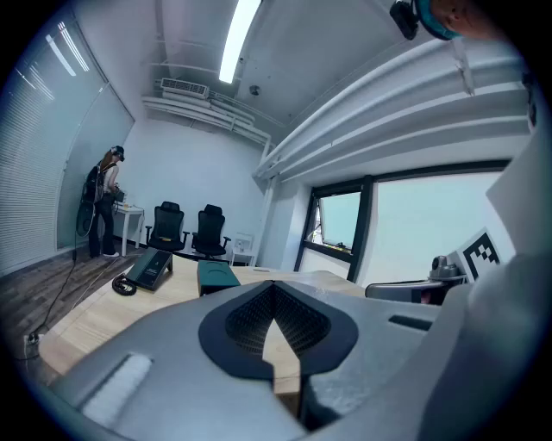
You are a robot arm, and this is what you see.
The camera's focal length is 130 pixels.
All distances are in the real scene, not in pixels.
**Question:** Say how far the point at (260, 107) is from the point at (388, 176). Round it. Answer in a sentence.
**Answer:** The vector from the point at (260, 107) to the point at (388, 176) has a length of 265 centimeters.

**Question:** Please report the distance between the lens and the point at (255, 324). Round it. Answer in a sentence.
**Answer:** Along the camera's viewing axis, the point at (255, 324) is 7 centimeters out.

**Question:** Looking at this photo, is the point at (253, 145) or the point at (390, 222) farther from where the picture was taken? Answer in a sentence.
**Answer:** In terms of distance to the camera, between the point at (253, 145) and the point at (390, 222) the larger belongs to the point at (253, 145).

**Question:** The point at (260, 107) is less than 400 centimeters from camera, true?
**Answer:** yes

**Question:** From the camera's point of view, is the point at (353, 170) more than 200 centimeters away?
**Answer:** no

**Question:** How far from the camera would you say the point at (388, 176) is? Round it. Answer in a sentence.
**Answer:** The point at (388, 176) has a depth from the camera of 104 centimeters.

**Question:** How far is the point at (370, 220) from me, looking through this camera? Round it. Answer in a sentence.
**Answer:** In camera coordinates, the point at (370, 220) has a depth of 117 centimeters.

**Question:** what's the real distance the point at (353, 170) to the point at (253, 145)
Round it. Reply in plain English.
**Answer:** Straight-line distance, the point at (353, 170) to the point at (253, 145): 235 centimeters.

